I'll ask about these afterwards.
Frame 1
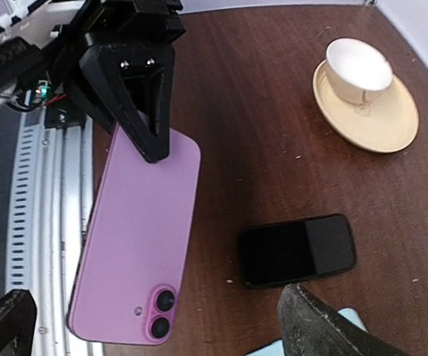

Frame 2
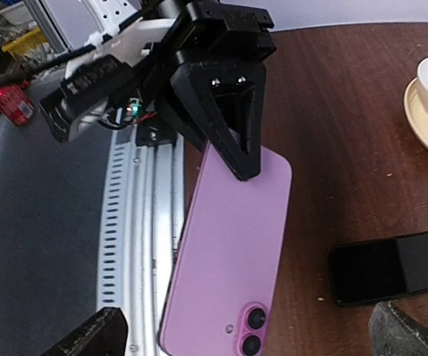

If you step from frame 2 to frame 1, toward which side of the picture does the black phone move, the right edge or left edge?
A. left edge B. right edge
A
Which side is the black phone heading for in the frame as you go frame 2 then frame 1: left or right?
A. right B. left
B
